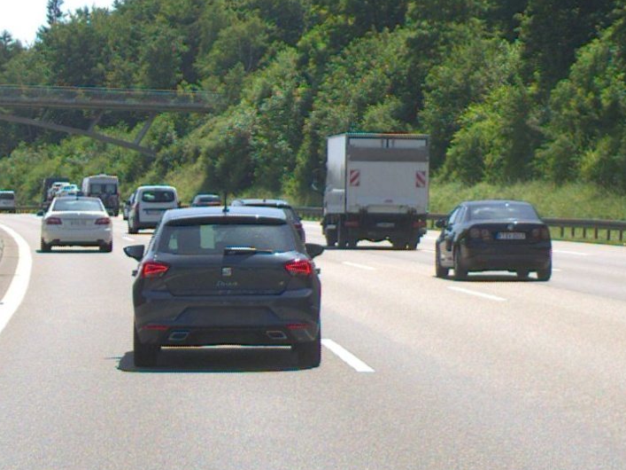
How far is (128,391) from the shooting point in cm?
2389

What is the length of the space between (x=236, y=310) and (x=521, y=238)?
27.8 m

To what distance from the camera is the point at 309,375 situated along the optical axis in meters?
25.7

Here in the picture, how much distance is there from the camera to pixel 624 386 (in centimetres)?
2457

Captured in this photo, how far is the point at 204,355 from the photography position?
93.9 feet

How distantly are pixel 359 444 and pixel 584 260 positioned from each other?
34.2 m

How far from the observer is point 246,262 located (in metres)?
25.5

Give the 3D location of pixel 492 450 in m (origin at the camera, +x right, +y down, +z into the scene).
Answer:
(1.09, 1.30, 18.48)

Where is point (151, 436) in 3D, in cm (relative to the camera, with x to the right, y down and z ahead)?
(-102, 127, 1920)

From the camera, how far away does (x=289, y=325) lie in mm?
25117

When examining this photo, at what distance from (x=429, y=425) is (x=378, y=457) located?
241 cm

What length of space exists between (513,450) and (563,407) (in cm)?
366

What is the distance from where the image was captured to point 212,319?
999 inches

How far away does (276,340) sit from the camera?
25590 millimetres

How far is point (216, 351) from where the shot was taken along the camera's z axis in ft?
84.9

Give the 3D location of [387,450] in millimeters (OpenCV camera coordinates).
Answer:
(450, 1294, 18465)
